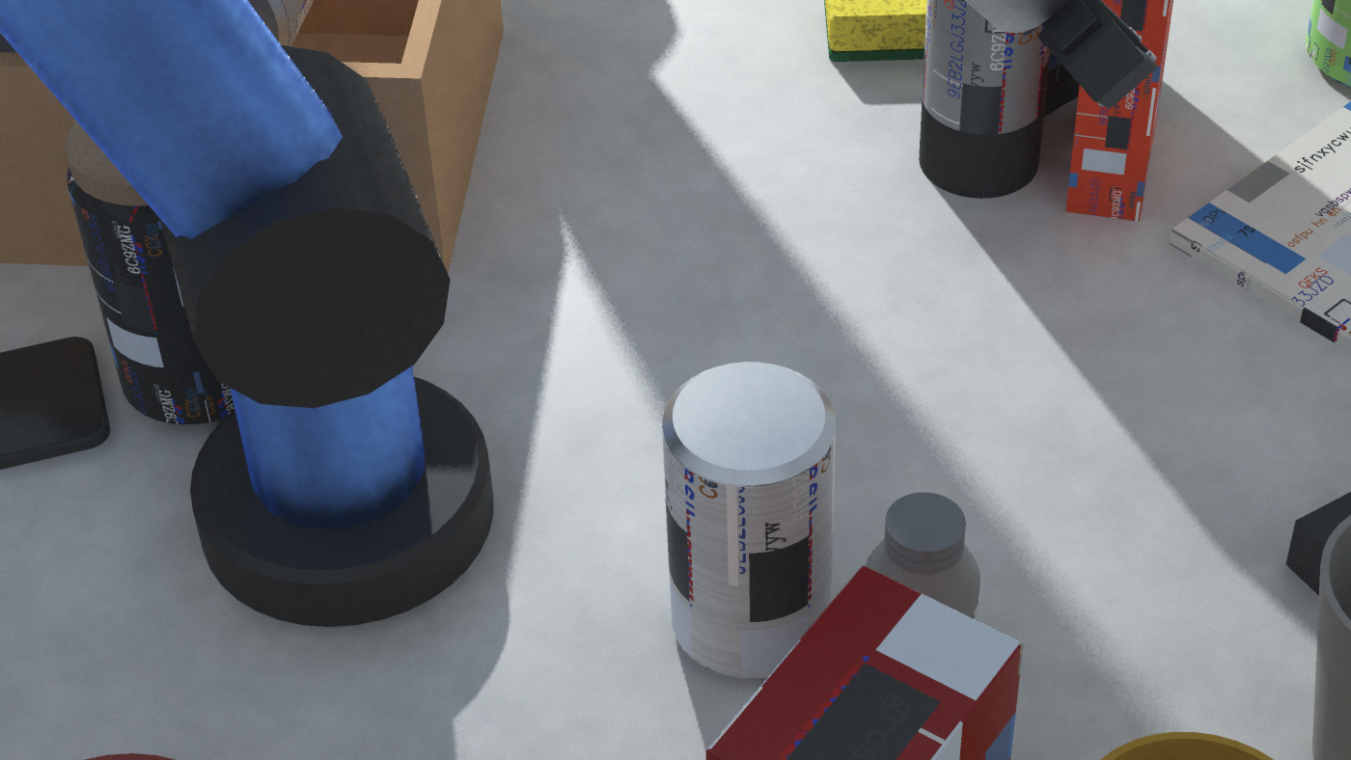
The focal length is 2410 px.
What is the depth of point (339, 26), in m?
1.293
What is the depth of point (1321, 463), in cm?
105.3
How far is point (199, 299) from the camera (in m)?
0.870
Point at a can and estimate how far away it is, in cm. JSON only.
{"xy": [748, 513], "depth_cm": 90.3}
